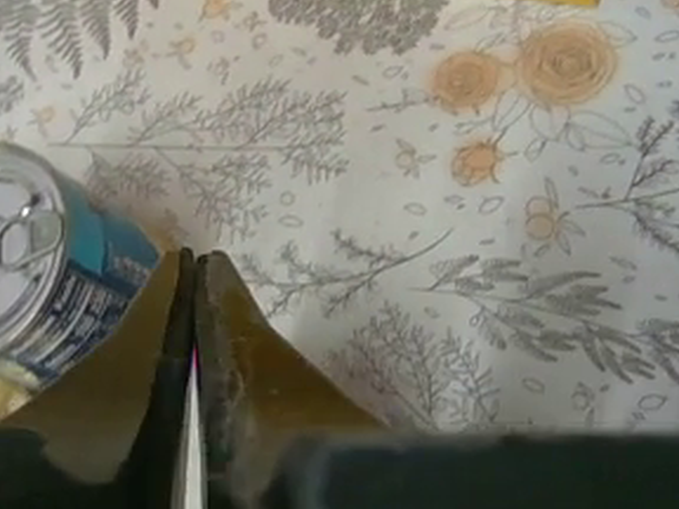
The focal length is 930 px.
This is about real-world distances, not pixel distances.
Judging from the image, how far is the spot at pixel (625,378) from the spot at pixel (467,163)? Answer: I'd say 10.3 centimetres.
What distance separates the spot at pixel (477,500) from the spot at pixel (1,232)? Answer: Somewhere around 32.1 centimetres.
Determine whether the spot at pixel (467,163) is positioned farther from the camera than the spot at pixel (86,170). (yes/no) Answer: no
